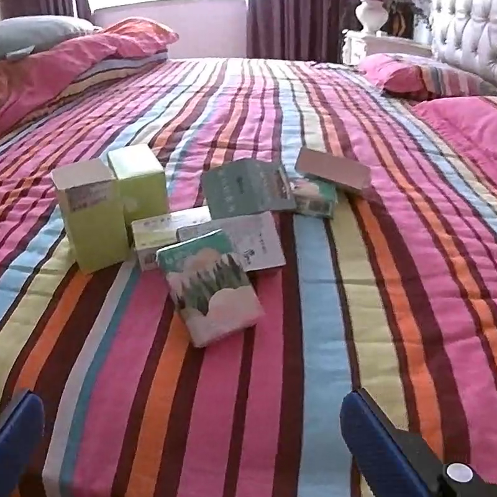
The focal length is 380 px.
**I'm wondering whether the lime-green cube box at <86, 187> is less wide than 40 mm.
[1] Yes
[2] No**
2

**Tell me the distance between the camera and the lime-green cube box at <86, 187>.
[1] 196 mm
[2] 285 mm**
2

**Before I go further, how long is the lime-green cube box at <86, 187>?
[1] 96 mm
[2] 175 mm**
1

